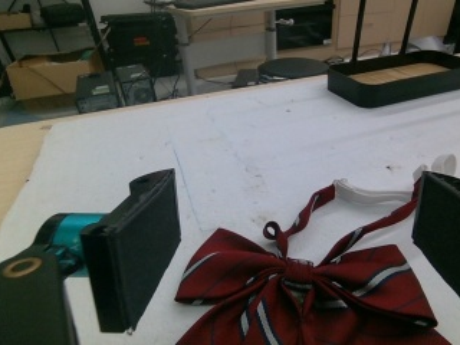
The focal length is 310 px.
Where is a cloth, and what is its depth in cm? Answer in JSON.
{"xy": [351, 299], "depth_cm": 15.3}
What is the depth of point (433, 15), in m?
3.072
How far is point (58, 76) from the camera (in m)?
2.036
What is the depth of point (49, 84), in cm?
204.7
